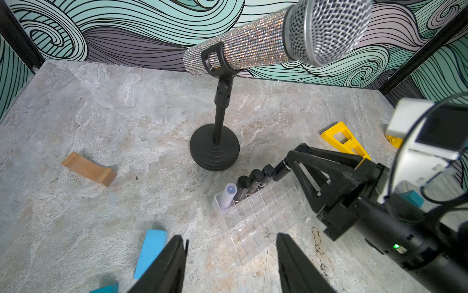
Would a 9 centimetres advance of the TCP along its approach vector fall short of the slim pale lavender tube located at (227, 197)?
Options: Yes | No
Yes
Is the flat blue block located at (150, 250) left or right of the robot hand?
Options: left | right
left
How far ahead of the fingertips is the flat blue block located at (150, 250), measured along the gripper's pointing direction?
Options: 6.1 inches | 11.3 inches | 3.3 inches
3.3 inches
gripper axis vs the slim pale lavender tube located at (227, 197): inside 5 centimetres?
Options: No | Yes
No
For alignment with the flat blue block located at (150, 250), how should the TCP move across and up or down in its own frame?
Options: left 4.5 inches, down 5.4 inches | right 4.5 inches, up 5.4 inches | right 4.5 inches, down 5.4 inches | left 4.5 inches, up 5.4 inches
left 4.5 inches, down 5.4 inches
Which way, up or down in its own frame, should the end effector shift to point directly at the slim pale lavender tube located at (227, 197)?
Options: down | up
down
